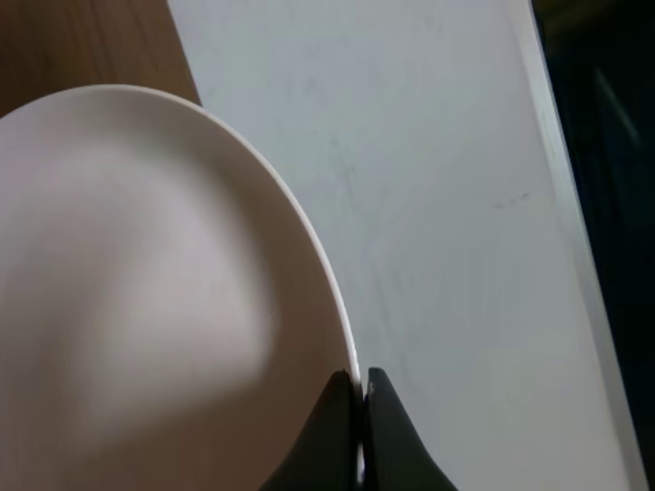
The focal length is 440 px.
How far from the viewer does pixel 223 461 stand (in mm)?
125

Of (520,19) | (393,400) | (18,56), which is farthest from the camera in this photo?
(520,19)

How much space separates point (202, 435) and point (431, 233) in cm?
38.6

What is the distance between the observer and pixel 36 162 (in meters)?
0.136

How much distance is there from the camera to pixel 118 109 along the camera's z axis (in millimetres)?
126

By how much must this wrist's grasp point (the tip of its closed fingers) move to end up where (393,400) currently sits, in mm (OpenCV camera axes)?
(7, -7, -18)

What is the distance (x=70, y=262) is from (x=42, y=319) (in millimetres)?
22

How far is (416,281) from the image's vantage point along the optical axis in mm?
494

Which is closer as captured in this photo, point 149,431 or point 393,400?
point 393,400

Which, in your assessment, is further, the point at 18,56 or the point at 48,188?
the point at 18,56

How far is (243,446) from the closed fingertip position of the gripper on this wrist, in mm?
45

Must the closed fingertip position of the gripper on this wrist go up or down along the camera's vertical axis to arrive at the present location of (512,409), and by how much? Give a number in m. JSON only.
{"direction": "down", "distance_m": 0.153}

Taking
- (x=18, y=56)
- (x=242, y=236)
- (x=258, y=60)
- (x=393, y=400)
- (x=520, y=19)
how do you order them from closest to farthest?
(x=393, y=400), (x=242, y=236), (x=18, y=56), (x=520, y=19), (x=258, y=60)

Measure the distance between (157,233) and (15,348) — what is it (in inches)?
2.51

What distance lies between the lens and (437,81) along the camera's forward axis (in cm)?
44.6

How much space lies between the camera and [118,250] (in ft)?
0.459

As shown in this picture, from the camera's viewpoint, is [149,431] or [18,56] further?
[18,56]

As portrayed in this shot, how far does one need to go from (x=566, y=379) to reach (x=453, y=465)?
17.2cm

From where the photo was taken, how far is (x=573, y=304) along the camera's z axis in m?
0.452

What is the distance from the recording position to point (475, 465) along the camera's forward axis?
0.521m

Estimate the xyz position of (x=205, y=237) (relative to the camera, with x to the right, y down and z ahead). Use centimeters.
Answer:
(-3.5, -0.2, 13.1)

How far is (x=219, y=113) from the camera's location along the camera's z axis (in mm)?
518

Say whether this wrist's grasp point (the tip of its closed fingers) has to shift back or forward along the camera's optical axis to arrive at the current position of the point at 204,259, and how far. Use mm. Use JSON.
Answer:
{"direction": "forward", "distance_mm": 37}

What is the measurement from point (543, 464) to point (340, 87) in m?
0.485

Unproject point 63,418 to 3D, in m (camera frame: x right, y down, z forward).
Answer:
(-0.083, 0.054, 0.143)

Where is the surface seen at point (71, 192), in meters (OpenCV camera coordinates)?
(-0.078, -0.016, 0.138)

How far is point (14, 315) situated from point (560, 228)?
1.482ft
